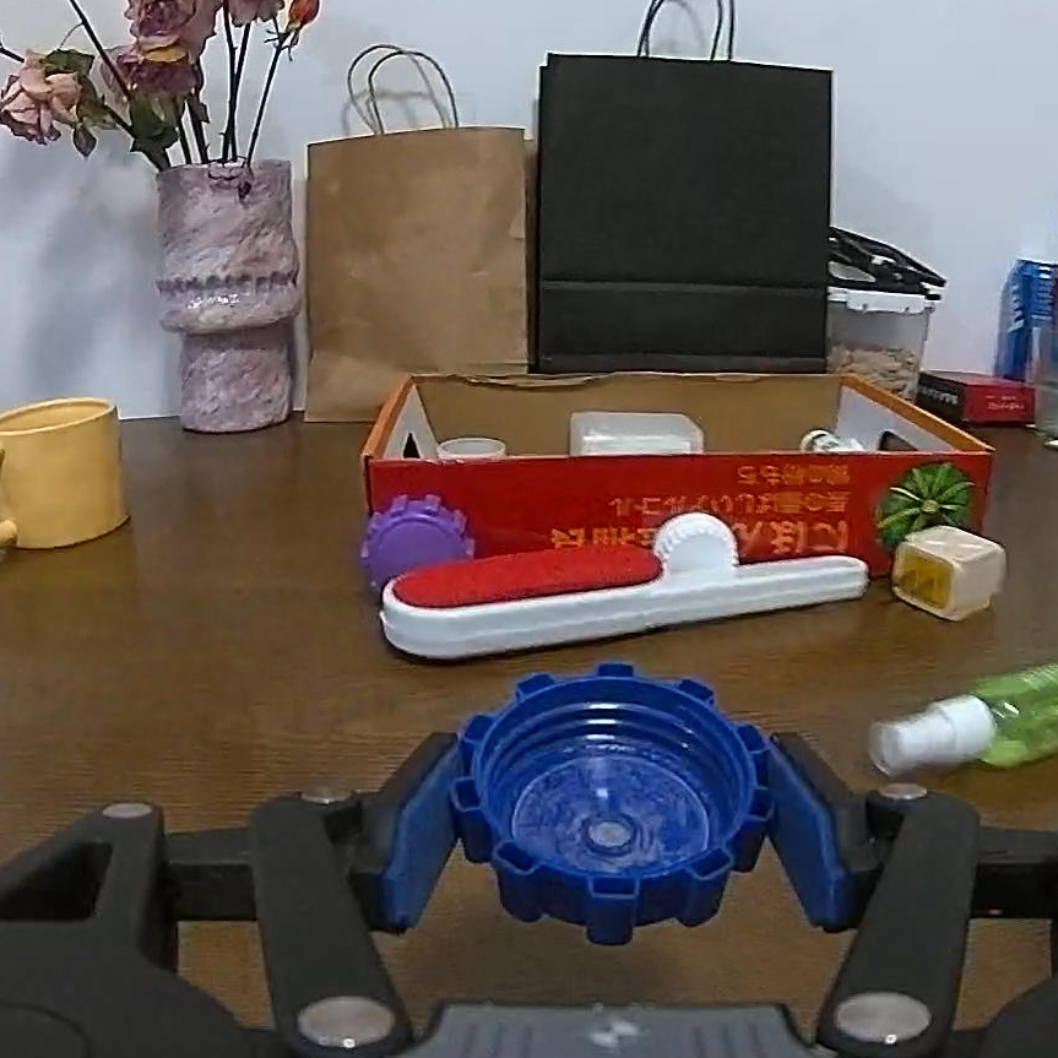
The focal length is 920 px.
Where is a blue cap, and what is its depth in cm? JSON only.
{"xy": [612, 797], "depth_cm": 15.0}
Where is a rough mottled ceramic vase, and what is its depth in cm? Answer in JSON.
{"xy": [224, 217], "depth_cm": 69.1}
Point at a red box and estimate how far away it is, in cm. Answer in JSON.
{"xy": [782, 499], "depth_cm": 45.7}
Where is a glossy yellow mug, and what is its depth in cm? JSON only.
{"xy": [47, 455], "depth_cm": 47.6}
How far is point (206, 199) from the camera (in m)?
0.68
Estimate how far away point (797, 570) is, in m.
0.44
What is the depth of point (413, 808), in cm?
11.6
